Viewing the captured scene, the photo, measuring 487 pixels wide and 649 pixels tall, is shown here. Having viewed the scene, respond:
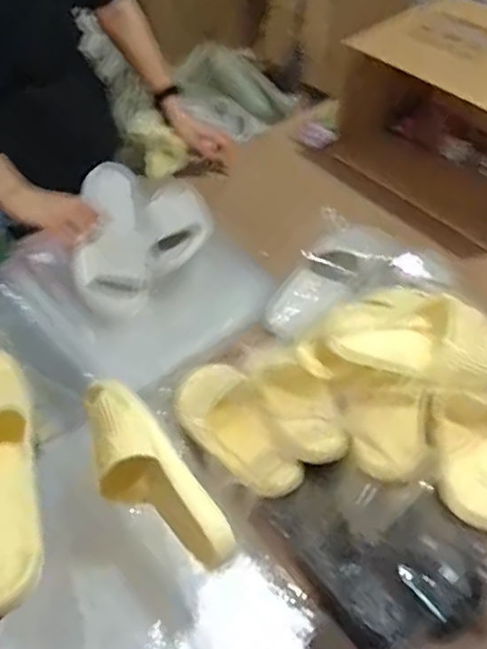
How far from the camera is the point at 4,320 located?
0.936m

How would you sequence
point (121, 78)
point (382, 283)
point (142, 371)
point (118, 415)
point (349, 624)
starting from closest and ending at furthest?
point (118, 415)
point (349, 624)
point (382, 283)
point (142, 371)
point (121, 78)

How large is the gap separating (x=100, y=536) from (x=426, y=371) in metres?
0.446

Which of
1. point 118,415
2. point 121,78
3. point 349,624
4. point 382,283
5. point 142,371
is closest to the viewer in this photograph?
point 118,415

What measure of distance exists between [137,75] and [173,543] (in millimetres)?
996

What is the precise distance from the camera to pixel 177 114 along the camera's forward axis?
106.4 cm

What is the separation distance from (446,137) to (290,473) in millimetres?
758

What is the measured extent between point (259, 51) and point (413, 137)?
1.263m

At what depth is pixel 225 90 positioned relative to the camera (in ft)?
4.745

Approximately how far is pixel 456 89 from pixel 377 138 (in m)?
0.179

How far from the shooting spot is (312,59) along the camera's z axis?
2060mm

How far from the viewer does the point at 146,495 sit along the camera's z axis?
0.650 metres

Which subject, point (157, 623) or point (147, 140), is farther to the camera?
point (147, 140)

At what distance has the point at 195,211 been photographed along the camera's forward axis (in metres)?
0.934

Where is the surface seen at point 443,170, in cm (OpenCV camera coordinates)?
(39.6, -30.6, 115.9)

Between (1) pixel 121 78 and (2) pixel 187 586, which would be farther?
(1) pixel 121 78

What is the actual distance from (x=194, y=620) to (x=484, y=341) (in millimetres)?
466

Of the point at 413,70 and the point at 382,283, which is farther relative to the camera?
the point at 413,70

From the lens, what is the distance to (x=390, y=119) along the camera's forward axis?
1143 millimetres

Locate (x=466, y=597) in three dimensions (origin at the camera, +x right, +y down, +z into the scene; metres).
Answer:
(0.241, 0.295, 0.646)

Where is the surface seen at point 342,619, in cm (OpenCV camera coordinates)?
(10.8, 32.4, 65.0)

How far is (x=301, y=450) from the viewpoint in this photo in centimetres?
70.0

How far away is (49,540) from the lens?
0.704 m
